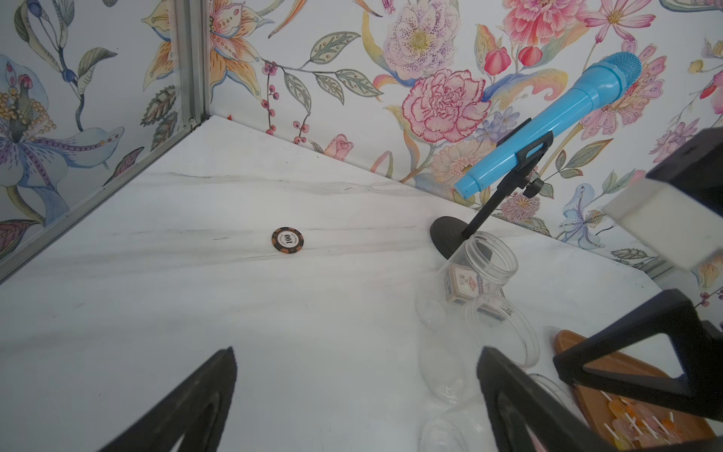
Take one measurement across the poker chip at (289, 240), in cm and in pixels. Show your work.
Physical size ≈ 3.9 cm
Opposite edges: (271, 240), (303, 240)
Size in pixels = 303 − 271 = 32 px
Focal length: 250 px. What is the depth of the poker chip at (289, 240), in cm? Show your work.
Distance from the camera = focal length × physical size / size in pixels = 250 × 3.9 / 32 = 30.5 cm
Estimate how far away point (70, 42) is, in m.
0.27
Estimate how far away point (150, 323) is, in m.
0.22
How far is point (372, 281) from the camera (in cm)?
33.0
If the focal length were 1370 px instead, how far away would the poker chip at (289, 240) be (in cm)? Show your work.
Distance from the camera = focal length × physical size / size in pixels = 1370 × 3.9 / 32 = 167.0 cm
